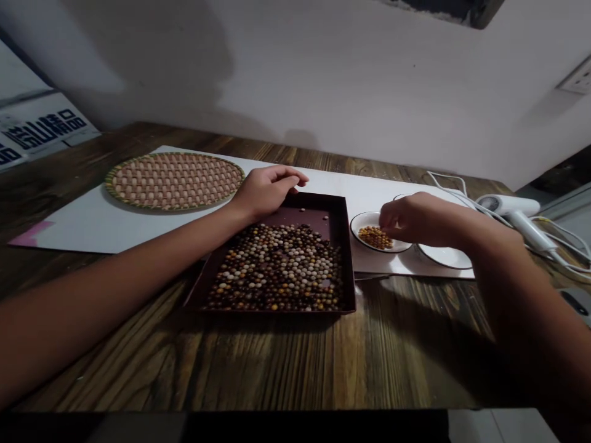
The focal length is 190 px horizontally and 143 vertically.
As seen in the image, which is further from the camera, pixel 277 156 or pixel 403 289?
pixel 277 156

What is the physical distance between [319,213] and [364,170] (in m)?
0.294

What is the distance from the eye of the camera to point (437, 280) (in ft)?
0.955

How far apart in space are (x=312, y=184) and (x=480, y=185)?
1.892 ft

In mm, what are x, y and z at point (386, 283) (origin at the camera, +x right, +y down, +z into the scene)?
(145, 132, 286)

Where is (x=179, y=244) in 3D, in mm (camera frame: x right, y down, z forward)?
(-120, 33, 233)

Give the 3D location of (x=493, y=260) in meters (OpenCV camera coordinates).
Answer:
(0.189, 0.050, 0.153)

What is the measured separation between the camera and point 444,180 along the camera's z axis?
55.3cm

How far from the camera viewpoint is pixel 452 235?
0.173 m

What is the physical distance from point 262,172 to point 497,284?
31.7 cm

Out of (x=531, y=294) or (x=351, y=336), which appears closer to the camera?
(x=531, y=294)

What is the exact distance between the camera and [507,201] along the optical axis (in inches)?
14.87

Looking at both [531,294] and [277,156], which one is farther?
[277,156]

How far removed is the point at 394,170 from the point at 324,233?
1.369ft

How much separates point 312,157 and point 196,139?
31.8cm

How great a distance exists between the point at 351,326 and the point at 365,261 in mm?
121

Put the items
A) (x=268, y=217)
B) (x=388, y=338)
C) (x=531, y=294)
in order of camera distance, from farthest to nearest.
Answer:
(x=268, y=217)
(x=388, y=338)
(x=531, y=294)

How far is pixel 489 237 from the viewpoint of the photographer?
0.154 m

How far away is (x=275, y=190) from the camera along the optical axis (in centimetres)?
25.9

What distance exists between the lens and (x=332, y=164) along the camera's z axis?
1.826 feet

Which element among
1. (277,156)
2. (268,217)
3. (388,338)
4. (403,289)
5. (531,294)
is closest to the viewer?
(531,294)

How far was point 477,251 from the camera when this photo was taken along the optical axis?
162mm

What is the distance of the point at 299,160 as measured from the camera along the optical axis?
559mm
